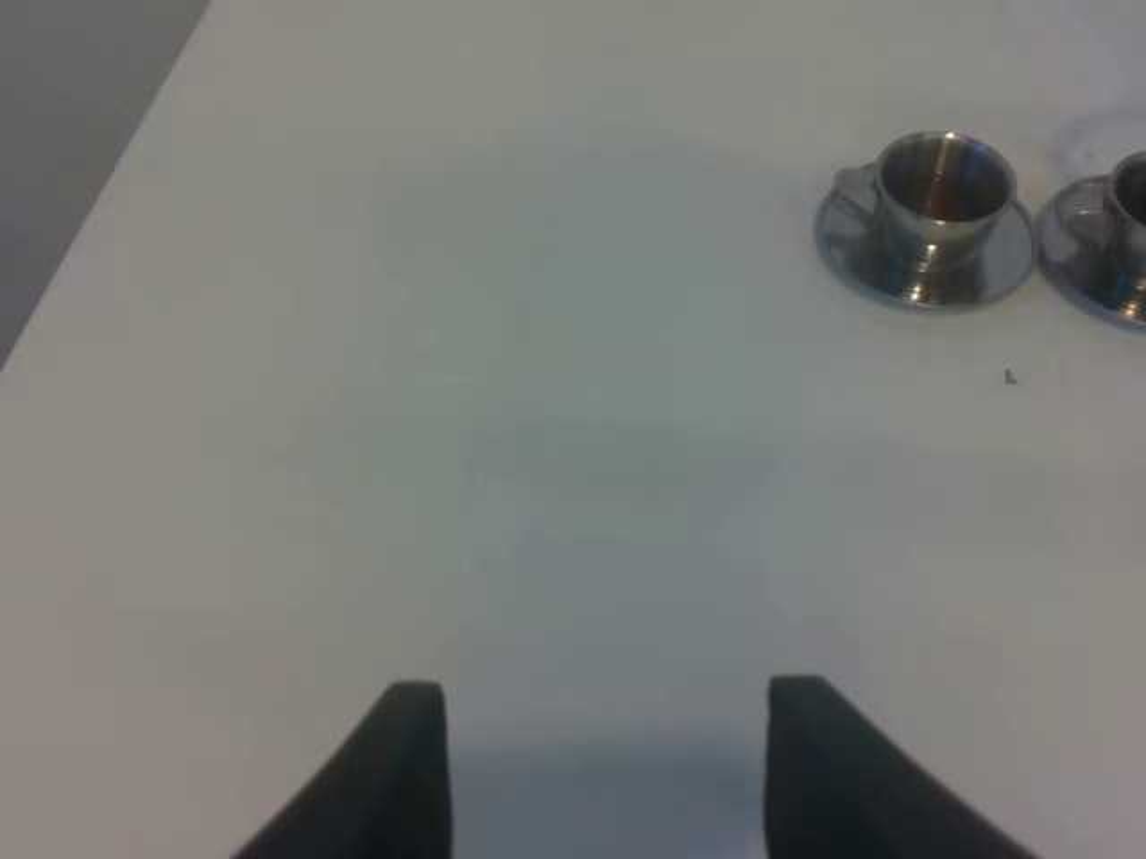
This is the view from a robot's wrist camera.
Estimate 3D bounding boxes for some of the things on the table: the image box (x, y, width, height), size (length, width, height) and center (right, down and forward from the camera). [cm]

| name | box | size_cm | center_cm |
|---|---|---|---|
| metal saucer | [815, 165, 222, 146] | [7.4, 4.6, 1.5] | [12.2, -6.4, 38.6] |

